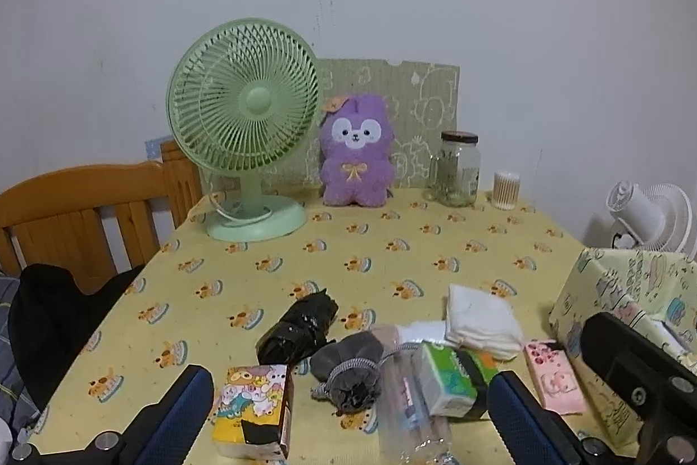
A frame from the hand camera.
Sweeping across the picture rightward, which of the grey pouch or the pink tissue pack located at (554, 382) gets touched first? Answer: the grey pouch
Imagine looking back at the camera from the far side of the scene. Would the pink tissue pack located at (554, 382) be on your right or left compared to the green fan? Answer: left
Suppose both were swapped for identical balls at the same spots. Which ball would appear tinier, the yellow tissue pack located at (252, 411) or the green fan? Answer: the green fan
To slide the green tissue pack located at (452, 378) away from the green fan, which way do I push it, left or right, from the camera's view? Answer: right
